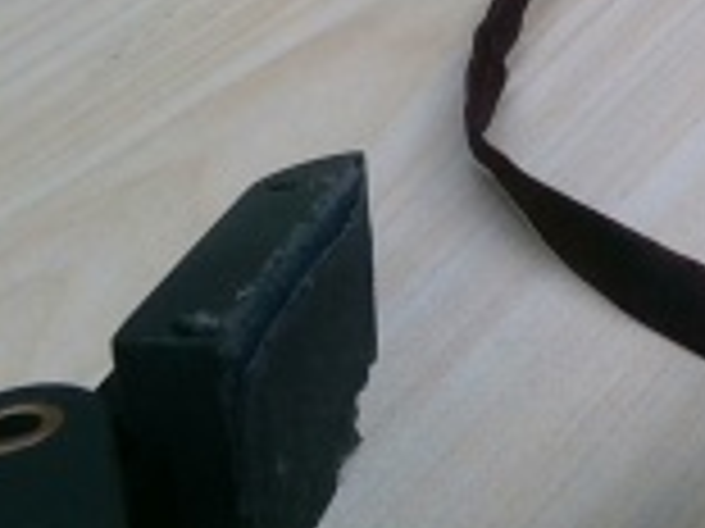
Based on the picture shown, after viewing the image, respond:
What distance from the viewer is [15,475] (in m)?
0.072

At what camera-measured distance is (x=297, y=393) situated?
0.281 feet

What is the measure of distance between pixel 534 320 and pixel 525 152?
34mm

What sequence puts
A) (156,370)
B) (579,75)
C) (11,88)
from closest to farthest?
1. (156,370)
2. (579,75)
3. (11,88)

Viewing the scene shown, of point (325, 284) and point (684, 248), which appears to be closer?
point (325, 284)

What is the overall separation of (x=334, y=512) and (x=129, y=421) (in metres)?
0.086

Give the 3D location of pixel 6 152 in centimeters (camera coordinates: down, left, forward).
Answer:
(-2.1, 6.2, 20.3)

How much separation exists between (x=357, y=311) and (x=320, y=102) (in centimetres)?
10.3

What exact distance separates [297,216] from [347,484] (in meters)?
0.079

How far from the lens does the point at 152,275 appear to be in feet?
0.604

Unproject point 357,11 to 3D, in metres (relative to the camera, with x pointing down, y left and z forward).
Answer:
(-0.052, -0.001, 0.205)

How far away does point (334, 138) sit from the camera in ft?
0.627

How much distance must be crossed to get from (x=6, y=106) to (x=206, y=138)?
0.040 metres

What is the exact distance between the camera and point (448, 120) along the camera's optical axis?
0.619 ft

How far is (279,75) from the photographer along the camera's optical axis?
200 millimetres

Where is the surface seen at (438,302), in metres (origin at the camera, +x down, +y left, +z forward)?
(0.007, -0.015, 0.171)

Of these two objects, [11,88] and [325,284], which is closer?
[325,284]

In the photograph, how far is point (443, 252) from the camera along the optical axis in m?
0.176

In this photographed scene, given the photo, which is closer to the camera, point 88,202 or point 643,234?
point 643,234

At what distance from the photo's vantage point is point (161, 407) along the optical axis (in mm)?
76

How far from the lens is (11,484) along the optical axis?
0.071 m

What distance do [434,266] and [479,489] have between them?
0.039 metres

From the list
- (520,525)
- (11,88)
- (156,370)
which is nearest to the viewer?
(156,370)
